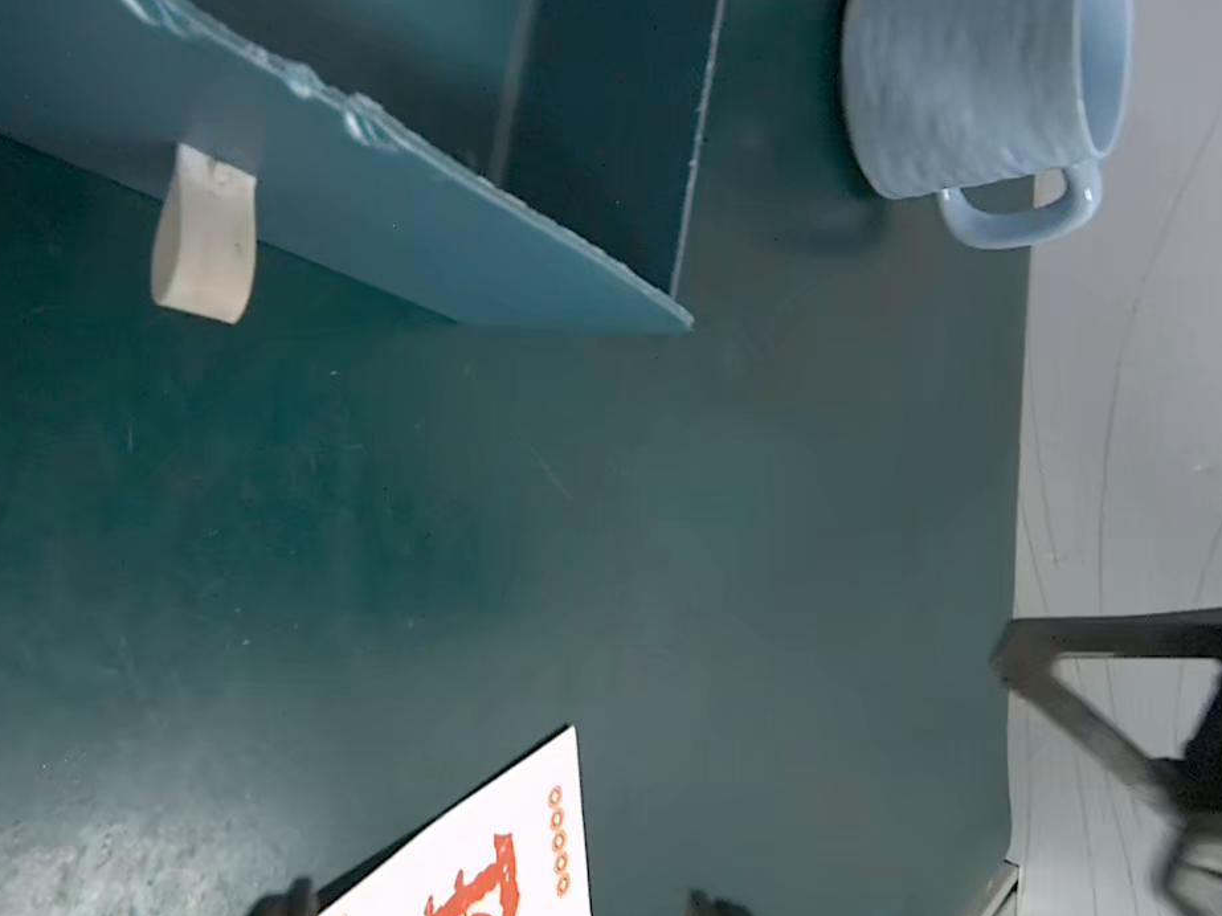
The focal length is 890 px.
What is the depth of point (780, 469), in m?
0.349
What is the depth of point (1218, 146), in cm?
54.5
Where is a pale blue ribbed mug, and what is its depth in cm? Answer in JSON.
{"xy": [984, 48], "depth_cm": 32.5}
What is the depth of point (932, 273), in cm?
45.4
